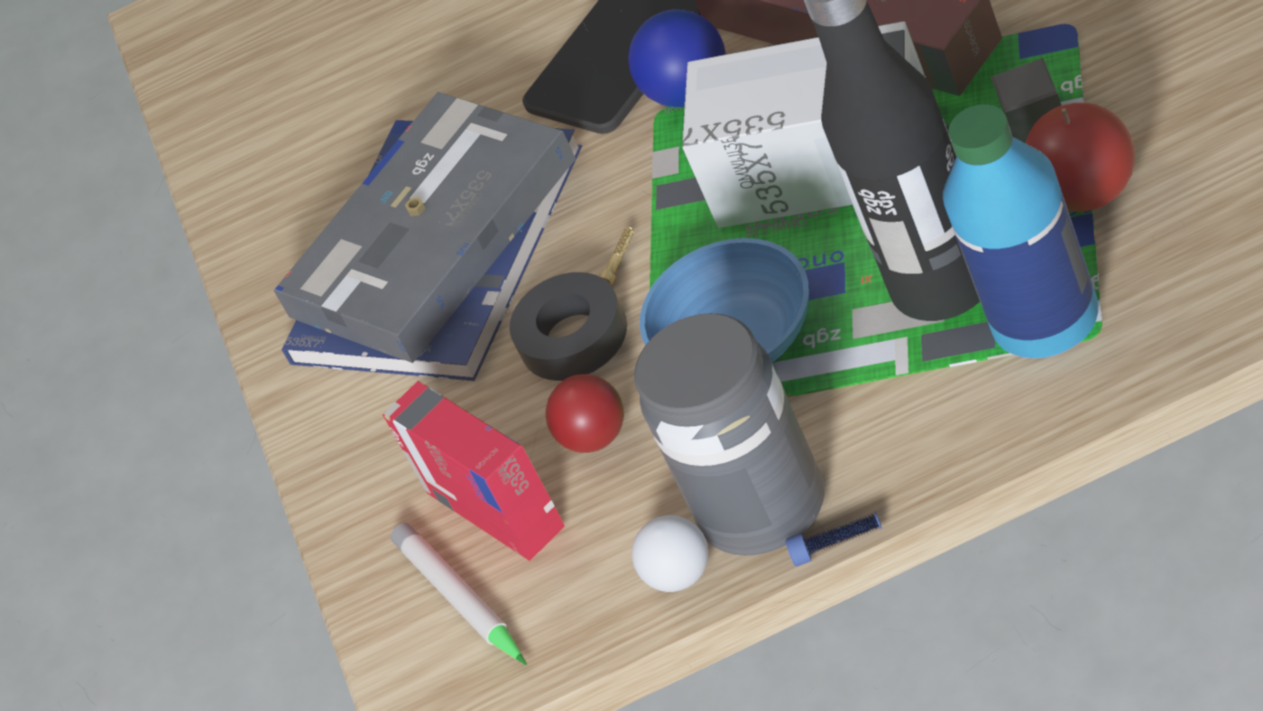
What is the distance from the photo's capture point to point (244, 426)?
3.343 m

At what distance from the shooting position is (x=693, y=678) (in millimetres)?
2997

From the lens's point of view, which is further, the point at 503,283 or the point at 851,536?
the point at 503,283

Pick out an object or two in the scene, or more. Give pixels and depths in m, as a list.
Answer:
- ball (669, 553): 1.897 m

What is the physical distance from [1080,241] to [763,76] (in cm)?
20.2

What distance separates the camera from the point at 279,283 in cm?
210.9

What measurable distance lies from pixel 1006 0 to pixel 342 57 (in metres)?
0.425

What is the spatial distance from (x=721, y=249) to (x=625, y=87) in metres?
0.178

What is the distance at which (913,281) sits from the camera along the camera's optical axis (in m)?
1.965

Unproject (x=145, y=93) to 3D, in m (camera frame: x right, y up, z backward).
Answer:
(-0.306, 0.165, -2.320)

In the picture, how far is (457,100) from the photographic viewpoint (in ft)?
7.094

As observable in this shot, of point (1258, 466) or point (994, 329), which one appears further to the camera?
point (1258, 466)

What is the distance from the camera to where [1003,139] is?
1853 millimetres

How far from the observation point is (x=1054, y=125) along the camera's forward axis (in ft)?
6.486

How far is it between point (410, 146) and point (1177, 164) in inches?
17.72

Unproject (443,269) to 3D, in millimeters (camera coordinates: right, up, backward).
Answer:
(-106, 49, -2075)

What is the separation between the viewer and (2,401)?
3464 mm

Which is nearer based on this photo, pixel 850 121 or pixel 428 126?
pixel 850 121
